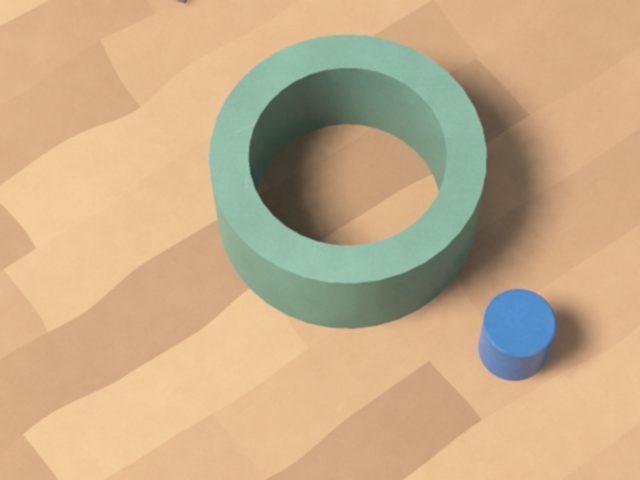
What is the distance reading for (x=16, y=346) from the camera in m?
0.671

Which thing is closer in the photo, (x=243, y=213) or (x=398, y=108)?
(x=243, y=213)

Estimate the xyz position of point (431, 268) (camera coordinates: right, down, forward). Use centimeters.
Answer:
(4.2, 1.1, 64.3)

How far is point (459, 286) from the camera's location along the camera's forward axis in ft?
2.227

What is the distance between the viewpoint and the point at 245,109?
0.658m

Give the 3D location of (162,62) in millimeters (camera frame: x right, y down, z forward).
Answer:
(-67, -75, 722)

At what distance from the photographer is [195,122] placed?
71.0cm

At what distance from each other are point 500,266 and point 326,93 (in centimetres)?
9.9

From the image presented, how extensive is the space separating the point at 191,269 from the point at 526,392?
0.142 metres

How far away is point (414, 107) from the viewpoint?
26.44 inches

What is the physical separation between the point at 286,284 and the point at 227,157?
0.176ft

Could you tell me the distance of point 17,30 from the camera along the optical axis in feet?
2.392

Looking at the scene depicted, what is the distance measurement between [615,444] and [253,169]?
17.7cm

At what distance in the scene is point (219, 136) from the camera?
65.3cm

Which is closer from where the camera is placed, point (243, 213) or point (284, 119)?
point (243, 213)

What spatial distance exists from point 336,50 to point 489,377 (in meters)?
0.142

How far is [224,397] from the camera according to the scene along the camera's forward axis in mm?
662

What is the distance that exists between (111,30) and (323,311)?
0.165 meters

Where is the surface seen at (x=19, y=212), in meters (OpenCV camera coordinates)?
(-0.123, -0.011, 0.695)

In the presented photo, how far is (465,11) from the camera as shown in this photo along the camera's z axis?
2.394 ft
